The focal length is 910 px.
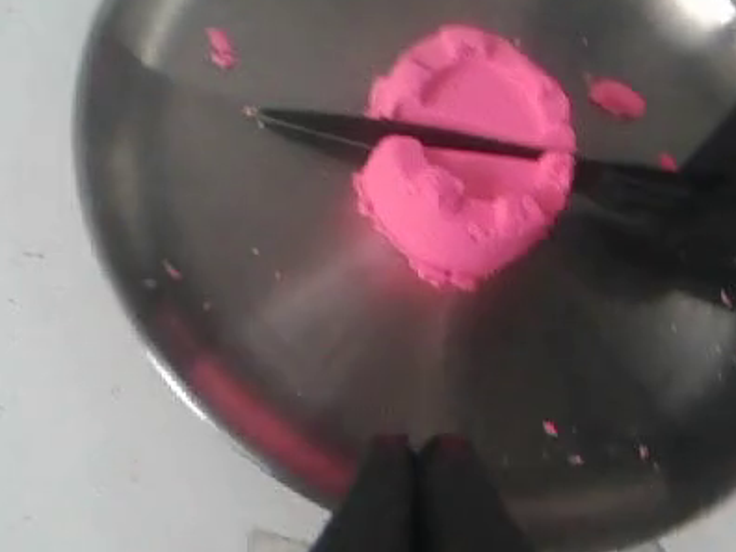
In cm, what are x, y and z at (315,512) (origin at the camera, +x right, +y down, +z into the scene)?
(-1.5, 6.8, 26.6)

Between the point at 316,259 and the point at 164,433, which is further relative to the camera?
the point at 316,259

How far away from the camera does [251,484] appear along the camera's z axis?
0.265 m

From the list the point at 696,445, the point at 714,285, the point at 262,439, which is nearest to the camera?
the point at 262,439

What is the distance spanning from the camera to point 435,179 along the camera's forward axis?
273mm

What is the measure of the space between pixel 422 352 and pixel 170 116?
11.2cm

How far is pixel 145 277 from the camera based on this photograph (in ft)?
0.903

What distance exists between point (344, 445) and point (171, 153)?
0.355 ft

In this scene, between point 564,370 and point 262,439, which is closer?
point 262,439

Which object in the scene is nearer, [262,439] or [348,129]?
[262,439]

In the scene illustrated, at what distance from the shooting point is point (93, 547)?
9.82 inches

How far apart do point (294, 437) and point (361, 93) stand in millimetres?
123

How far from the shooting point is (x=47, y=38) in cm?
31.5

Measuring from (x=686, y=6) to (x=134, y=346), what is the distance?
244 millimetres

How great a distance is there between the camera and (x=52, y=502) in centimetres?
25.2

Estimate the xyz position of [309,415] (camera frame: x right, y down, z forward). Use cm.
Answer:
(-1.7, 4.1, 27.2)

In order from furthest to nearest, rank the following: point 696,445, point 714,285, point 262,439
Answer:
point 714,285 → point 696,445 → point 262,439

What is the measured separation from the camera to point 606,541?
0.849ft

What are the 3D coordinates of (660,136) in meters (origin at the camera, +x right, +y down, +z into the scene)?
(0.109, -0.052, 0.336)

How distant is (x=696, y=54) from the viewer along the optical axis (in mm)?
350

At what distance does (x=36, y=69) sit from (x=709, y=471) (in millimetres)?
252

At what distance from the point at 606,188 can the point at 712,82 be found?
78 mm

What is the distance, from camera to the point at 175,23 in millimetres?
309
